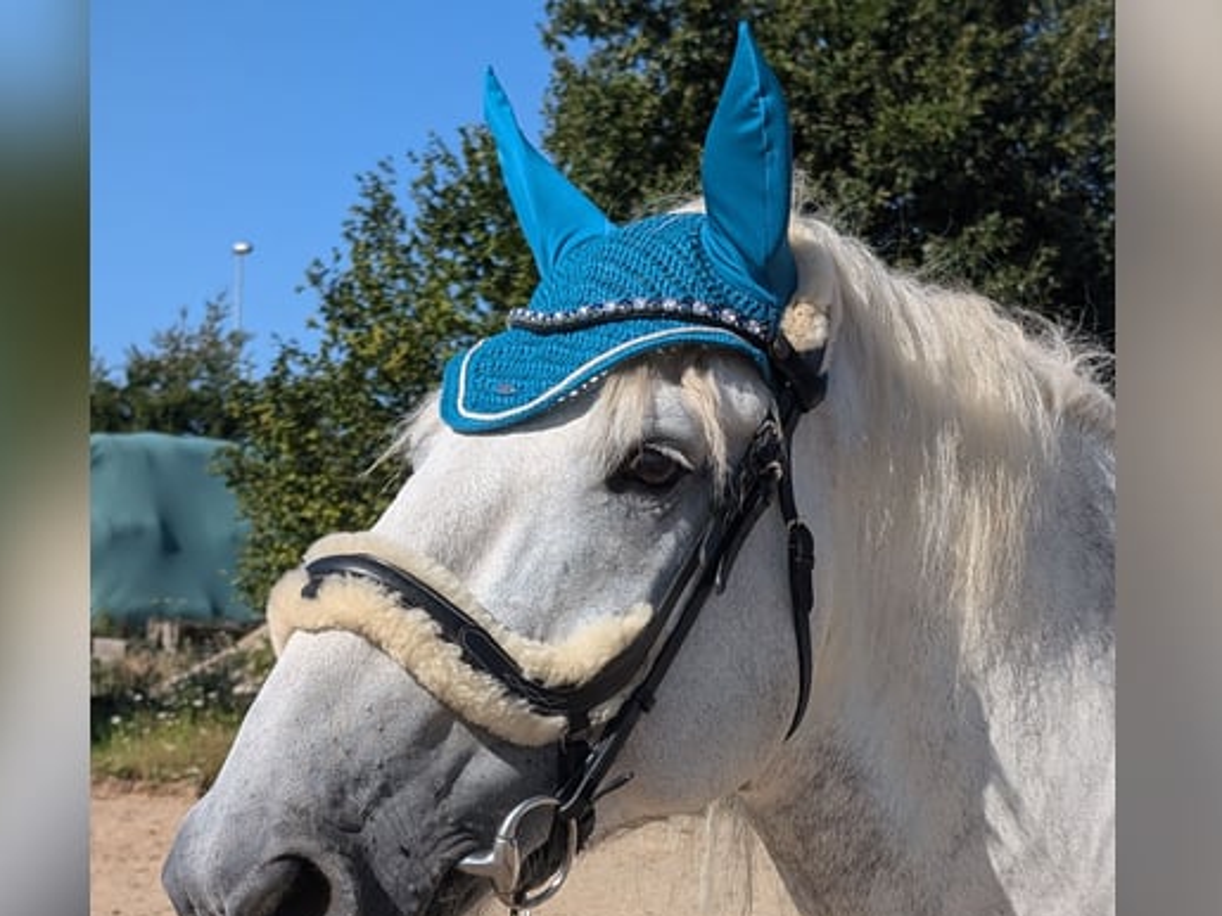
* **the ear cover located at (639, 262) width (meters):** 0.268
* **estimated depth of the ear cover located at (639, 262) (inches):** 53.4
